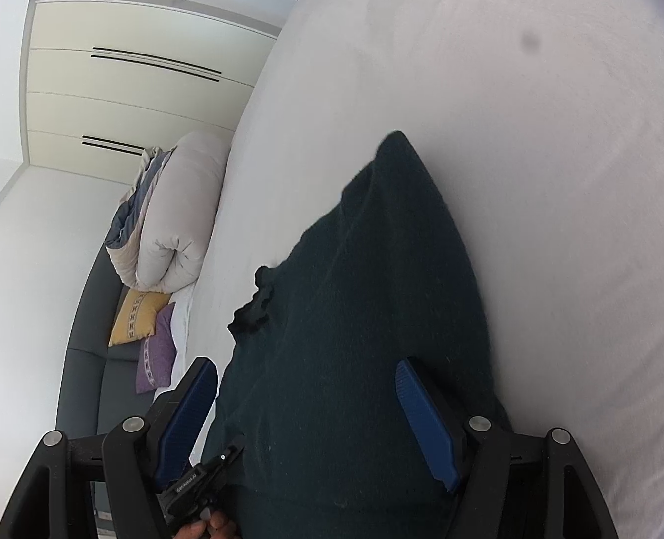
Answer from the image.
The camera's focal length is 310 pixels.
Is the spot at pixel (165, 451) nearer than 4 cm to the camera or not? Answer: No
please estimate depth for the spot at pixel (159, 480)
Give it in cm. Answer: Roughly 5.5 cm
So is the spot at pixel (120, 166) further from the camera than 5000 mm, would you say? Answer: No
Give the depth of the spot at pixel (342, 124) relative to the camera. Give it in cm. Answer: Roughly 35.2 cm
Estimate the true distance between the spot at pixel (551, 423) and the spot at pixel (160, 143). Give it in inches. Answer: Roughly 112.8 in
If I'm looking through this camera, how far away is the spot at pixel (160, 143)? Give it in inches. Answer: Roughly 86.6 in
